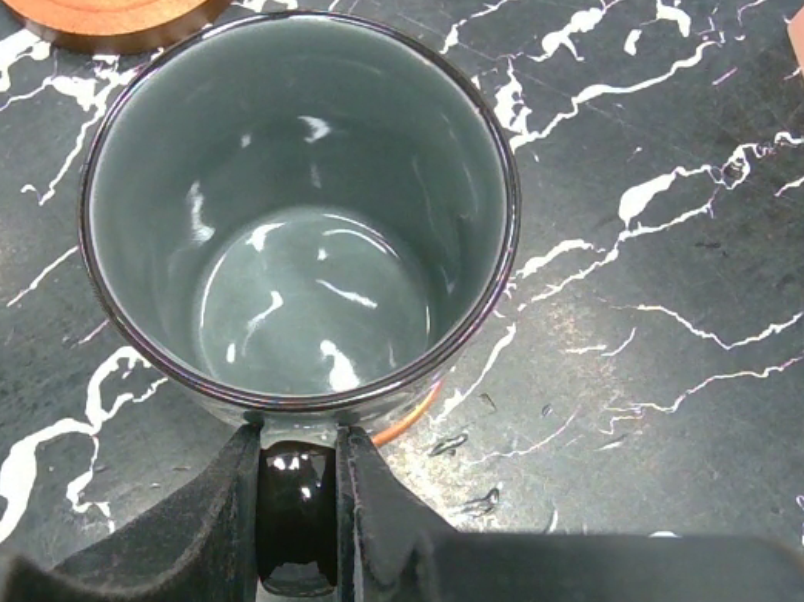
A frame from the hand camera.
Of two statements, 'the wicker coaster near (108, 19) is left of the centre' and 'the wicker coaster near (108, 19) is right of the centre', which is false, the second or the first?
=> the second
From which side should air be blown at the wicker coaster near (108, 19) to move it toward the photo's middle, left or right?
=> left
